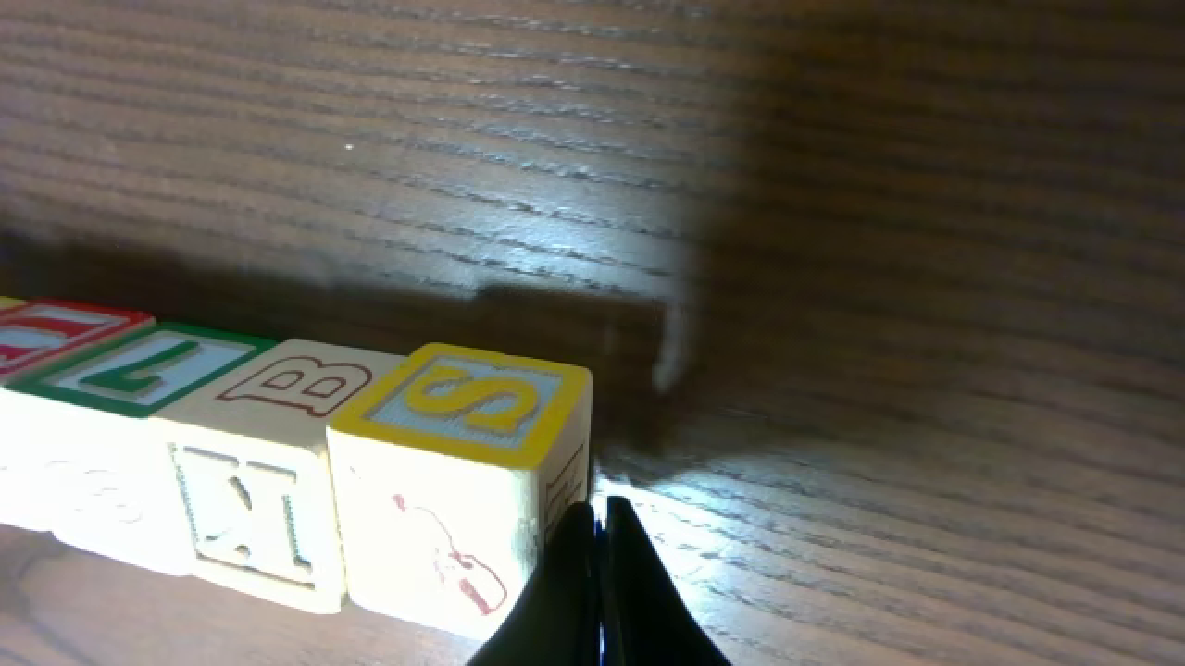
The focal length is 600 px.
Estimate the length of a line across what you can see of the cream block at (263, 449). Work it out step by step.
Real size ≈ 4.1 cm
Opposite edges: (229, 587), (290, 341)
Size in pixels = √((290 − 229)² + (587 − 341)²) = 253 px
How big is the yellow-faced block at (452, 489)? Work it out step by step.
Real size ≈ 4.0 cm
Opposite edges: (430, 623), (476, 350)
Size in pixels = √((476 − 430)² + (623 − 350)²) = 277 px
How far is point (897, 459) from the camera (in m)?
0.090
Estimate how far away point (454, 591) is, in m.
0.081
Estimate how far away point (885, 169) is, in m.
0.077
